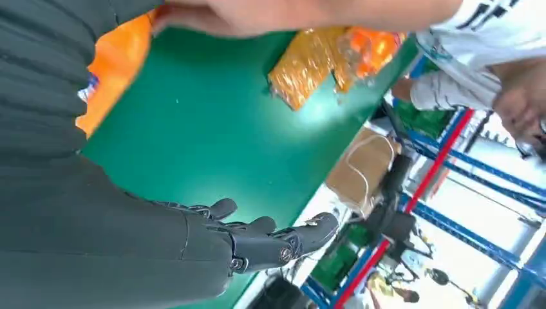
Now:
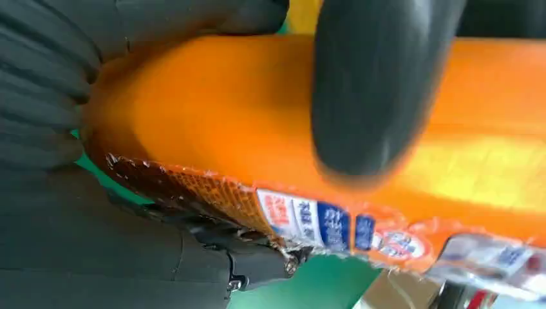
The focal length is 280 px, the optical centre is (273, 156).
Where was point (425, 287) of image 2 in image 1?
[382, 158]
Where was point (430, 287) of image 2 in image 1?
[385, 158]
